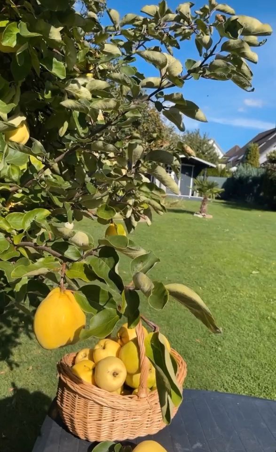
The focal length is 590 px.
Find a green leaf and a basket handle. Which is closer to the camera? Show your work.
Green leaf: at (164, 366), depth ≈ 109.0 cm
Basket handle: at (142, 361), depth ≈ 149.3 cm
Comparison: 109.0 < 149.3
Closer to the camera: green leaf
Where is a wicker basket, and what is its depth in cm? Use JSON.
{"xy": [108, 407], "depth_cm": 149.3}
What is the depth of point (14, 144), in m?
1.367
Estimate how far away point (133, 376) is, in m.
1.556
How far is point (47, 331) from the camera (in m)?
1.213
